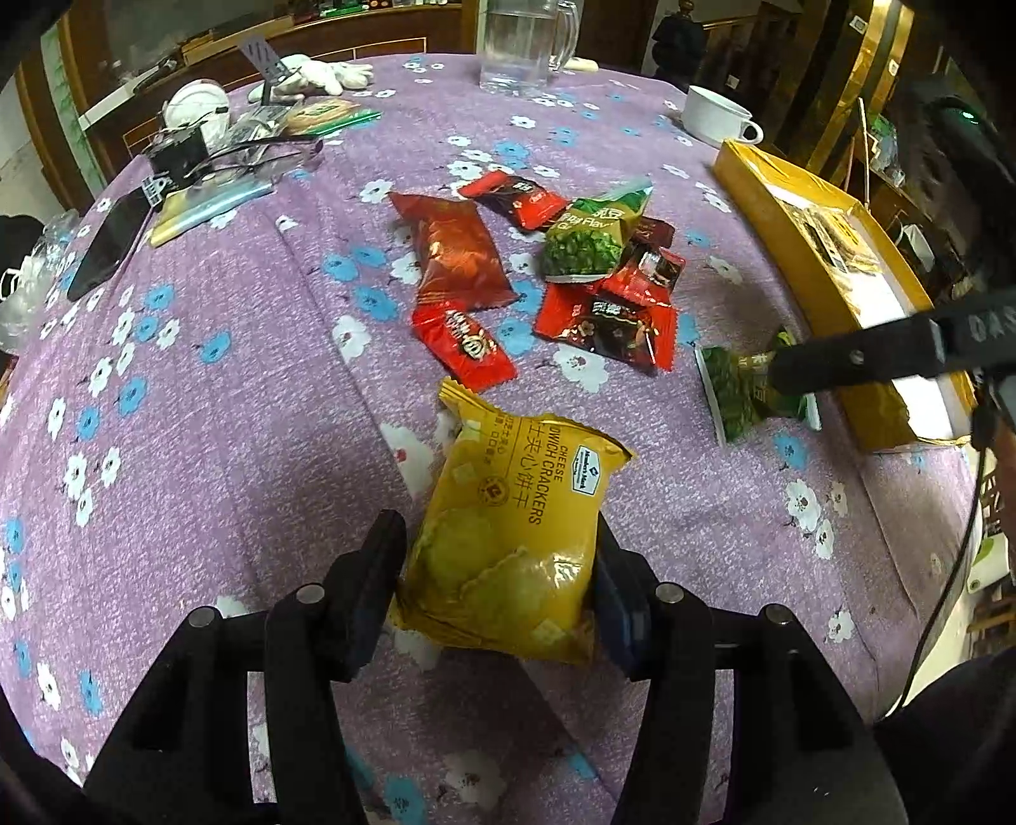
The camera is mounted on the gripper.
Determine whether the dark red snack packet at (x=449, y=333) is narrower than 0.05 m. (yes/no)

yes

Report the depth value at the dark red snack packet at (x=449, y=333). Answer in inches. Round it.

about 6 in

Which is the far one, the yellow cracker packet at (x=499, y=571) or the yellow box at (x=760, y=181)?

the yellow box

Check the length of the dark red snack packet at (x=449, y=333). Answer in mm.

about 44 mm

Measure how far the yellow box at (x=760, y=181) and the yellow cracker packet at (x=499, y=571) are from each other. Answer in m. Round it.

about 0.34 m

